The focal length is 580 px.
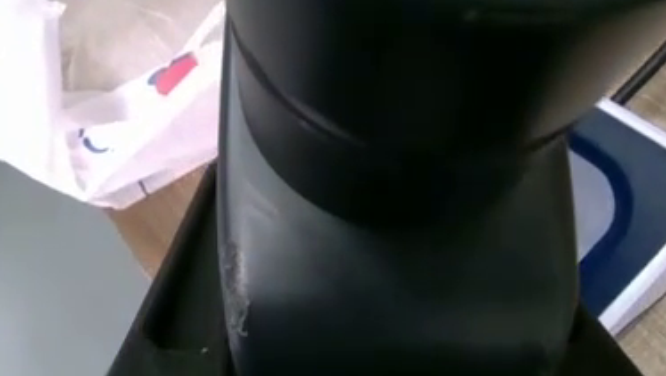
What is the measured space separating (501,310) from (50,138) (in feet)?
0.68

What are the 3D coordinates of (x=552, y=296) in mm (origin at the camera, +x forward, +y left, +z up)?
(71, -26, -13)

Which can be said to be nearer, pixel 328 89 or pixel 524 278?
pixel 328 89

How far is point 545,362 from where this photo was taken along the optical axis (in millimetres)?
69

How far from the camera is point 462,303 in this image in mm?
69

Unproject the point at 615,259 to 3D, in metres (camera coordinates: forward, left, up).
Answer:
(0.140, -0.065, -0.017)

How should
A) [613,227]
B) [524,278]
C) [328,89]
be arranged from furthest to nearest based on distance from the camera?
[613,227]
[524,278]
[328,89]

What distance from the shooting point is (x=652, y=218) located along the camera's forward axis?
0.452 feet

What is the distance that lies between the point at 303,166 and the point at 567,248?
0.03m

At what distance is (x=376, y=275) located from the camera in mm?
67

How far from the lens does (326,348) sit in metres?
0.07

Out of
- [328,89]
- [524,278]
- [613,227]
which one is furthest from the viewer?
[613,227]

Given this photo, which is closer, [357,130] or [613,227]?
[357,130]

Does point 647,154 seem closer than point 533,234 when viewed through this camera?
No

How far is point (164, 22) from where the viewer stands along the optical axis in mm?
314

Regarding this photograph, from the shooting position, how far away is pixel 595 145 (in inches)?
5.91

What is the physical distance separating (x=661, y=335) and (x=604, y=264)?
0.229 ft

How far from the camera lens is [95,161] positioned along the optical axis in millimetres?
218

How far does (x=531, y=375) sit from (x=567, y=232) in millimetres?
18

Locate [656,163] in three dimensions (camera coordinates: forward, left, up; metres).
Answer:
(0.141, -0.074, 0.006)

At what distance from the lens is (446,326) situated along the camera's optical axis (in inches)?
2.65

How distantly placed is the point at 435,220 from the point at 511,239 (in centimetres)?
1.1
